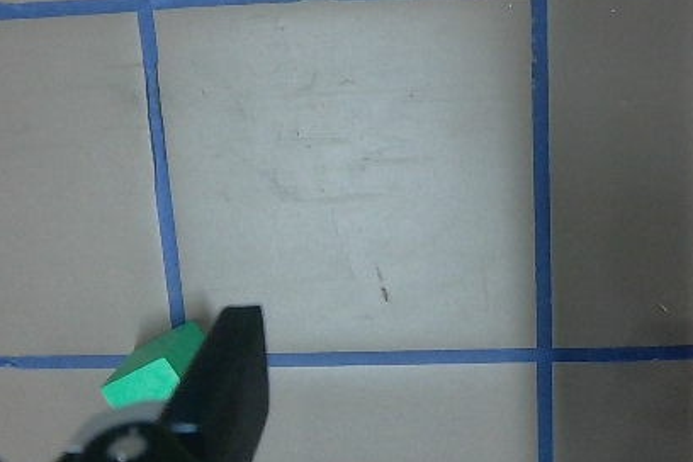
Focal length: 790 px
Seen from the hand camera, aiming at the green cube calls for a shift down.
Along the tool axis, the green cube sits beyond the tool tip by 295 millimetres.
For alignment with the green cube, the direction of travel is left.
